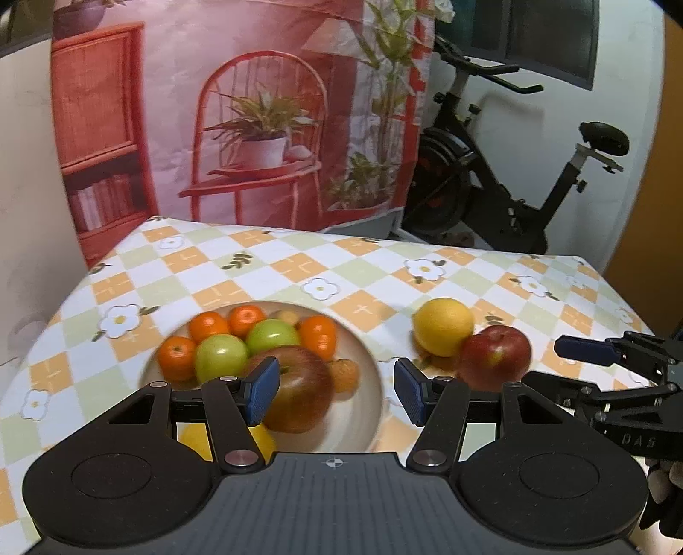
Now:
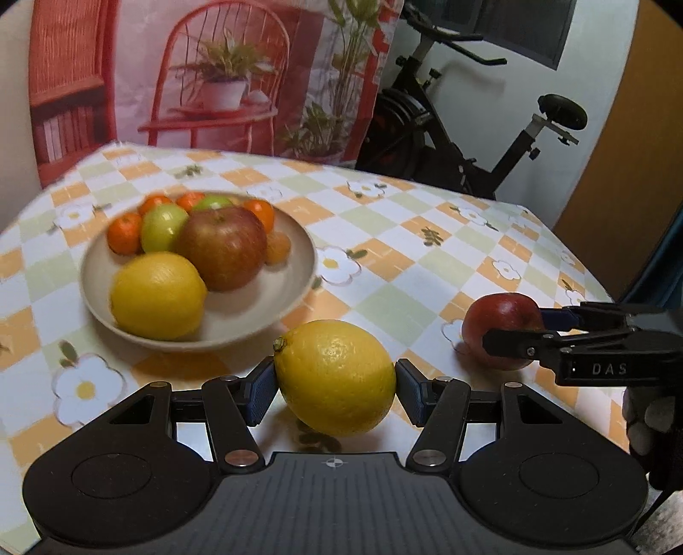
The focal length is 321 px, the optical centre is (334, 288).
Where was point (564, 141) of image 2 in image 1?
[609, 170]
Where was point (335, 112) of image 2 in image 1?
[379, 159]
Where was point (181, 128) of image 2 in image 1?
[224, 190]
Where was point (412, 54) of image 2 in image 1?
[449, 89]
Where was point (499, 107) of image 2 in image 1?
[541, 137]
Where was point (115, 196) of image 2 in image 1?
[163, 295]
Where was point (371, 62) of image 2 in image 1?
[410, 103]
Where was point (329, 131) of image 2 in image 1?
[375, 179]
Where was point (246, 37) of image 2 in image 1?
[281, 90]
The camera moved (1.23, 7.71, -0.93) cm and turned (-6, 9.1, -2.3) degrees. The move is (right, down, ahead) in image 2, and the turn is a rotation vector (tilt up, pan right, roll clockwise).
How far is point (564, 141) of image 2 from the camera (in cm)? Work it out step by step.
Match in image 1: (609, 170)
Lens distortion: too large to triangulate
Depth ≈ 85.9 cm
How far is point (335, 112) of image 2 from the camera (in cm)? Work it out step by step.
Match in image 1: (379, 159)
Lens distortion: too large to triangulate
Depth ≈ 108.2 cm
